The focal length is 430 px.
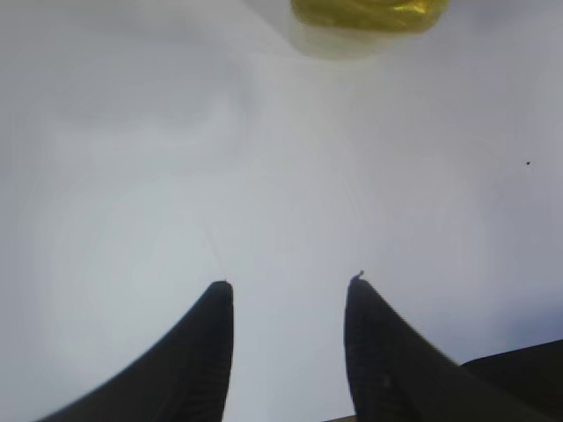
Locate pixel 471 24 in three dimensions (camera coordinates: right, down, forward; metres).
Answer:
(0.119, -0.108, 0.274)

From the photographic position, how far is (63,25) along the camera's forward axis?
27.8cm

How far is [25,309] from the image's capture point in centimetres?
32.4

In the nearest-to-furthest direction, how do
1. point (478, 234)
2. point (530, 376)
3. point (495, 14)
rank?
1. point (495, 14)
2. point (478, 234)
3. point (530, 376)

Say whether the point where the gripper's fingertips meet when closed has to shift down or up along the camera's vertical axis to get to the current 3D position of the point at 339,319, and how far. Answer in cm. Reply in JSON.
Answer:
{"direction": "down", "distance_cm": 5.9}

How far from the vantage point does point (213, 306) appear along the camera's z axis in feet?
0.330

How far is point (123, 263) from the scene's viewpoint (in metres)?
0.314

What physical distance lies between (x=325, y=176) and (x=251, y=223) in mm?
62

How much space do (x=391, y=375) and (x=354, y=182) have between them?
8.93 inches

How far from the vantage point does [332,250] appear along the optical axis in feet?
1.014

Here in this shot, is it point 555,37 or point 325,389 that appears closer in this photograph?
point 555,37

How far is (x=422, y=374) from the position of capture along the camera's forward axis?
0.074 m

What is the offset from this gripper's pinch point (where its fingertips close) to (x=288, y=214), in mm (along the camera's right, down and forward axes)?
(2, -19, 183)

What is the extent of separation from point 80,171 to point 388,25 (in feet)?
0.733

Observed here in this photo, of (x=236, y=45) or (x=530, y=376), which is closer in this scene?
(x=236, y=45)

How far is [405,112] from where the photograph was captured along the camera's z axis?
0.287 m

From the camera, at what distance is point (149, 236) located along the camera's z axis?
1.014ft

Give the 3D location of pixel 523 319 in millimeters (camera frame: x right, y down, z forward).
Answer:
(177, 90, 320)

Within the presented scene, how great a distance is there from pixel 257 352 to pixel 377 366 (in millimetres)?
259

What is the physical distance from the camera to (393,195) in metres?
0.299

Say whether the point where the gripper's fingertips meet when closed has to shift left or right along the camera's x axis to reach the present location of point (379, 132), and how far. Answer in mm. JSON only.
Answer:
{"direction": "right", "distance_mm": 63}

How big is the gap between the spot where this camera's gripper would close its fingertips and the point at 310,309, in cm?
20.7

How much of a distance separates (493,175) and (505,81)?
62 mm

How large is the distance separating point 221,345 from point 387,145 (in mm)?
220

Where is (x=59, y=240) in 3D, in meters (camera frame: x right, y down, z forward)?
(-0.159, 0.031, 0.311)

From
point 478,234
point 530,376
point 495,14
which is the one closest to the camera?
point 495,14

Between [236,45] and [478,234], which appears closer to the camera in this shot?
[236,45]
